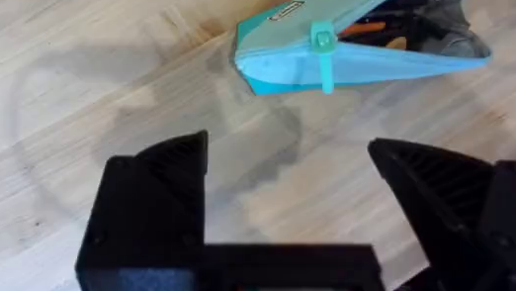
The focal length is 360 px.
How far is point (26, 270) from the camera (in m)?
0.343
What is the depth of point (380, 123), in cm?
40.7
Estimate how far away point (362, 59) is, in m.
0.302
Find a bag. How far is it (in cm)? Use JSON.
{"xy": [308, 48], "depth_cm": 28.5}
